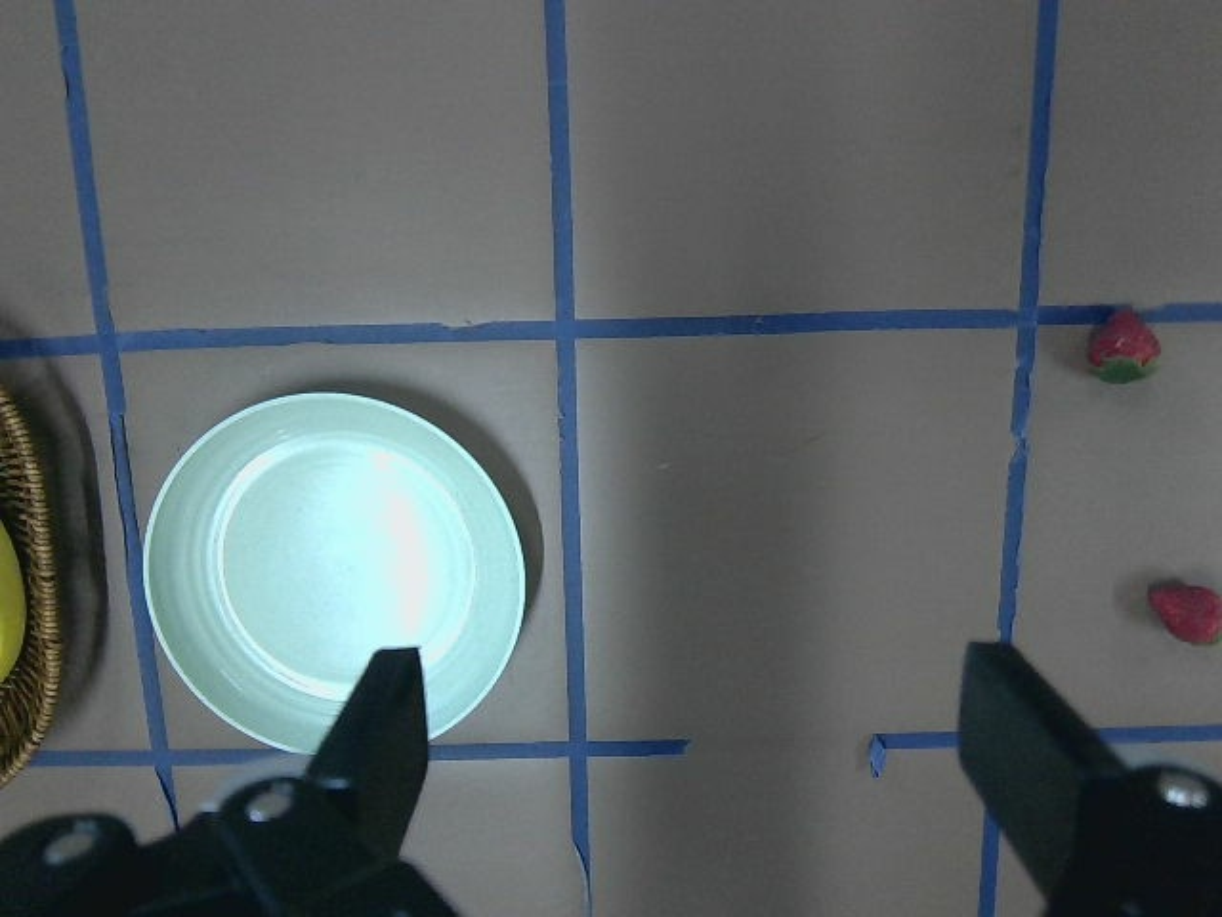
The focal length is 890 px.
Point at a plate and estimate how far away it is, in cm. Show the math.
Pixel: (325, 530)
Edges: (145, 593), (520, 546)
Span in the image = √((520 - 145)² + (593 - 546)²) = 378 px
Actual span ≈ 19.6 cm
Distance from the camera = focal length · actual span / span in the image = 890 · 19.6 / 378 = 46.1 cm
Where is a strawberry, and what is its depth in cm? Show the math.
Pixel: (1190, 610)
Edges: (1184, 585), (1184, 640)
Span in the image = 640 - 585 = 55 px
Actual span ≈ 2.9 cm
Distance from the camera = focal length · actual span / span in the image = 890 · 2.9 / 55 = 46.9 cm
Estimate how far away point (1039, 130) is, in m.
0.441
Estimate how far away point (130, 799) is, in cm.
51.3
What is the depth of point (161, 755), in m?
0.507
